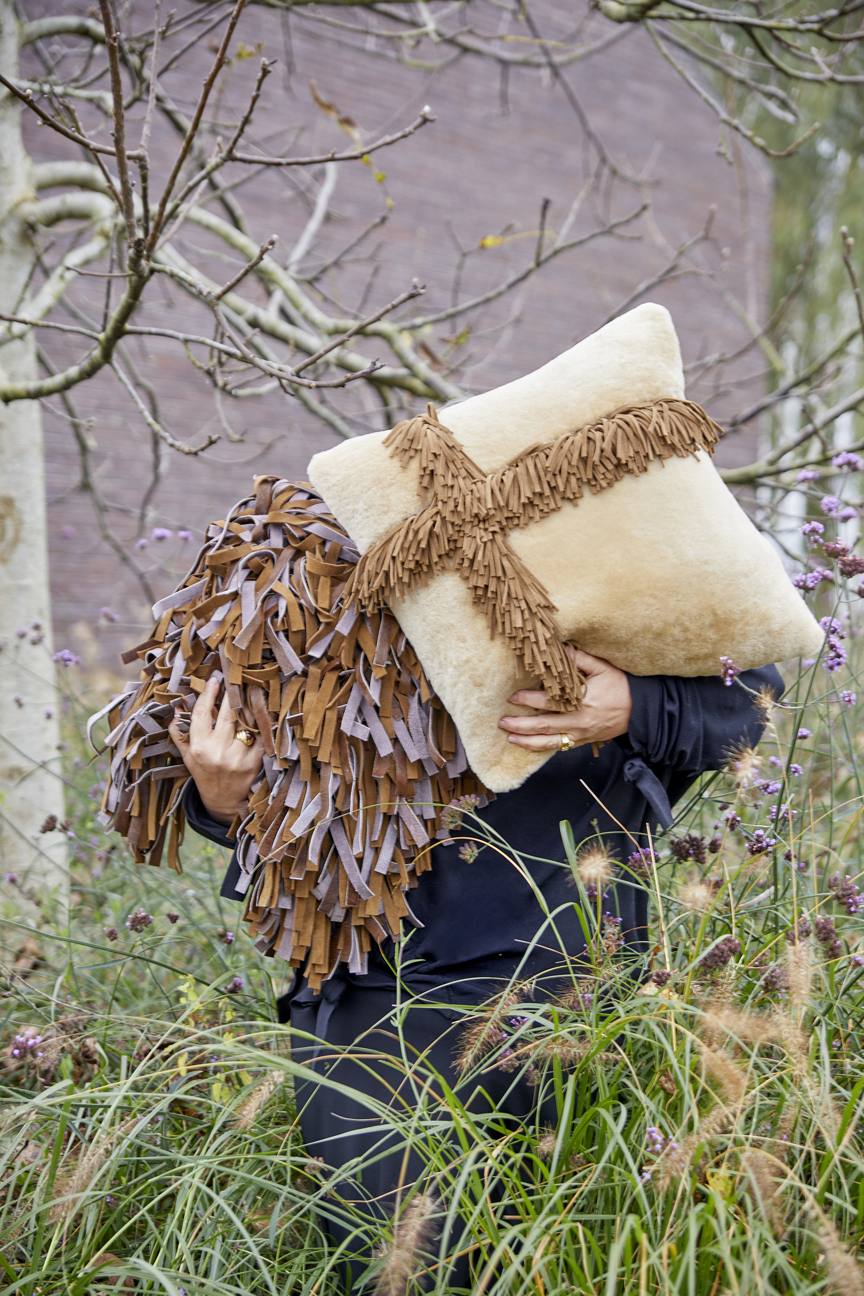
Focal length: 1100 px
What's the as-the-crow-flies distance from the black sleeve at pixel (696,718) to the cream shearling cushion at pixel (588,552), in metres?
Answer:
0.28
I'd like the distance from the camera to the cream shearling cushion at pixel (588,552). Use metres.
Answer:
1.42
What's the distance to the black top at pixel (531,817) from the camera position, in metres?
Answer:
1.54
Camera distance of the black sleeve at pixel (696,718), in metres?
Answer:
1.49
